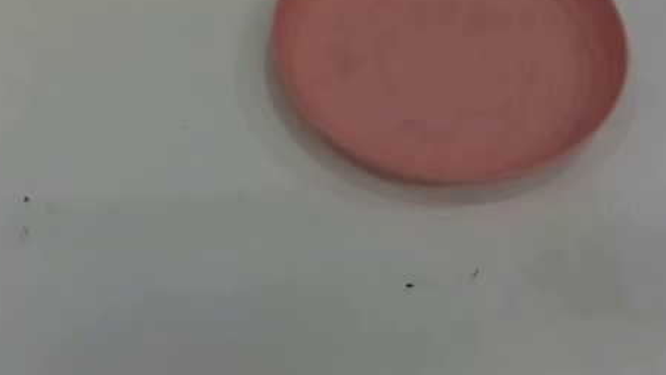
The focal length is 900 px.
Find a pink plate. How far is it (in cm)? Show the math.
Position in the image: (452, 50)
Opposite edges: (275, 51), (626, 51)
Apparent span = 626 - 275 = 351 px
Physical span: about 19.8 cm
Distance from the camera = focal length * physical span / apparent span = 900 * 19.8 / 351 = 50.8 cm
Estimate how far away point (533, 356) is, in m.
0.453
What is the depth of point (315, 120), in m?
0.509
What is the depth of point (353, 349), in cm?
45.6
